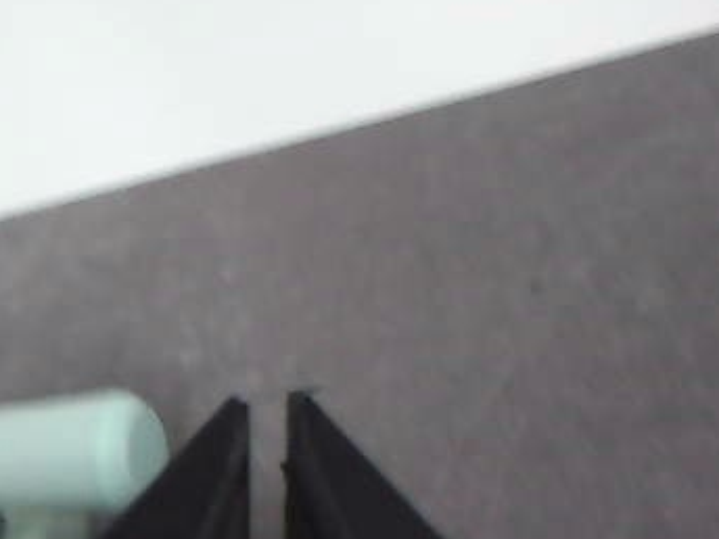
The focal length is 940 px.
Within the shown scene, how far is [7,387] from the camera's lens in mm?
531

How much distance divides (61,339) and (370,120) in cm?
31.8

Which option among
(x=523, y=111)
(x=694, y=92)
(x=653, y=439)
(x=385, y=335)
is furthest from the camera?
(x=523, y=111)

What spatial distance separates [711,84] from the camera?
65.8cm

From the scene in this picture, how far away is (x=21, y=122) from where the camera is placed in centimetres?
74.6

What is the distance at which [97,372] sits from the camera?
20.54 inches

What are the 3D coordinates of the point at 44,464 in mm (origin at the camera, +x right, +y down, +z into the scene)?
(-87, 55, 260)

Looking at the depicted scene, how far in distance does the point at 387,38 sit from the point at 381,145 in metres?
0.089

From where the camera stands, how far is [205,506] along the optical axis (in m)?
0.092

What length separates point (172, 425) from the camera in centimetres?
46.4

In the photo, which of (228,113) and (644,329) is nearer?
(644,329)

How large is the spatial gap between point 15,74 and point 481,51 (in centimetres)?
37.1

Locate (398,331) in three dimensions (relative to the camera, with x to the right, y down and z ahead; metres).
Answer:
(0.019, 0.031, 0.487)

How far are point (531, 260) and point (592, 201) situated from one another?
0.069 metres

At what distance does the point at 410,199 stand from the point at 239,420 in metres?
0.506

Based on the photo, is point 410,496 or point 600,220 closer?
point 410,496

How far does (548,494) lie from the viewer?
37.1 centimetres

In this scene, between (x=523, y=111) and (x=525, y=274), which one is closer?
(x=525, y=274)

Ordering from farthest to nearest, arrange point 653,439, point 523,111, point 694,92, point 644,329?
point 523,111 → point 694,92 → point 644,329 → point 653,439

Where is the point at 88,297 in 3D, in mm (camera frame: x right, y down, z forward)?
(-177, 19, 605)

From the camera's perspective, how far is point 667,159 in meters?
0.581

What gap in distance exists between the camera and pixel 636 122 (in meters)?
0.636
